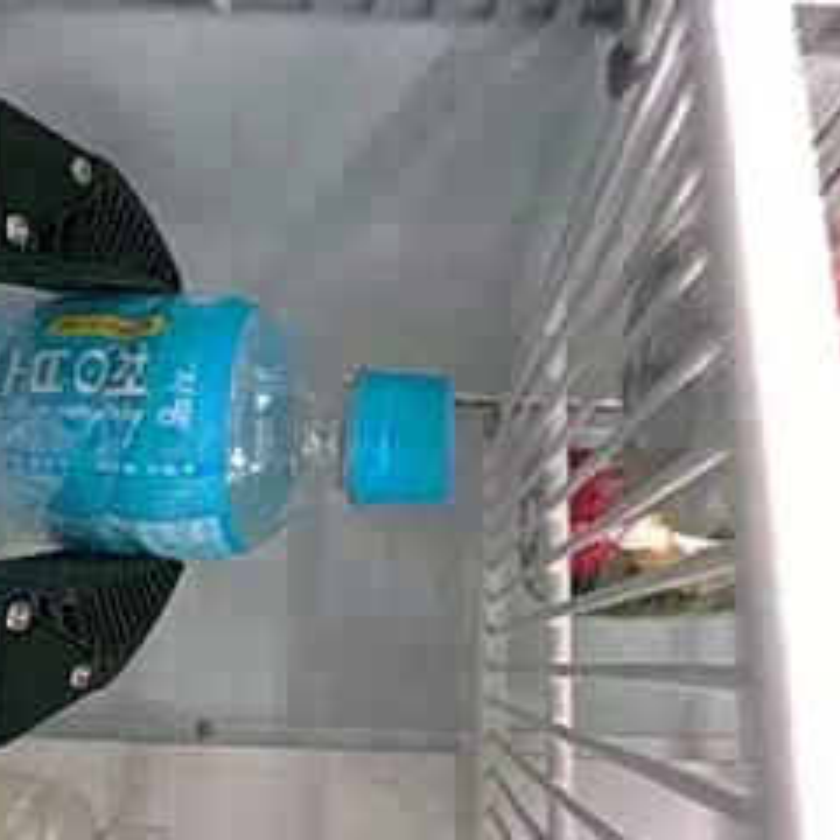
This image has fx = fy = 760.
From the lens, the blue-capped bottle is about 16 cm away.
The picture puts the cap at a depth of 17 cm.
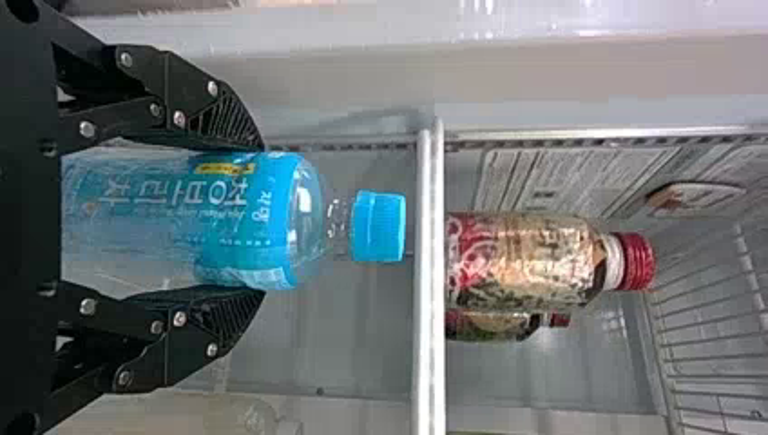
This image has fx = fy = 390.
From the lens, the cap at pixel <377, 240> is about 17 cm away.
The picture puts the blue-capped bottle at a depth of 16 cm.
